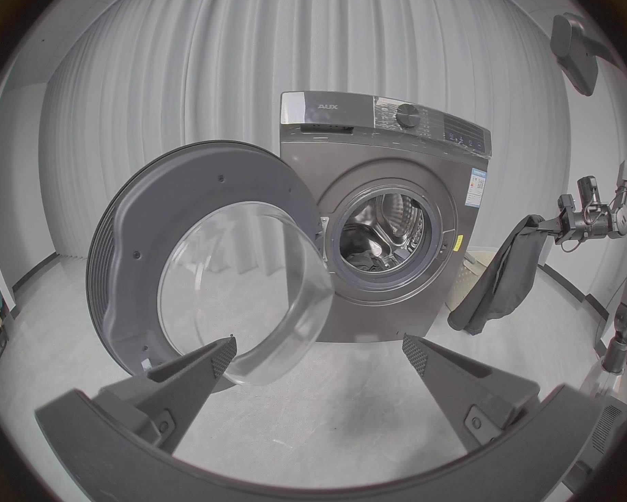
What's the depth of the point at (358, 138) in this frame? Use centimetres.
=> From the viewpoint of this photo, the point at (358, 138) is 35.6 centimetres away.
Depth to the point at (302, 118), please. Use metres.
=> From the viewpoint of this photo, the point at (302, 118) is 0.336 metres away.
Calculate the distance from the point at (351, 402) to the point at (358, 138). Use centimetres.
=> A string stretched from the point at (351, 402) to the point at (358, 138) would measure 77.0 centimetres.
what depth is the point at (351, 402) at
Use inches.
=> The distance from the camera to the point at (351, 402) is 18.5 inches.
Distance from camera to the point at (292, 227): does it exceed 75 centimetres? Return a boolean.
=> false
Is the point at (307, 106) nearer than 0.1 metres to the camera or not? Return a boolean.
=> false
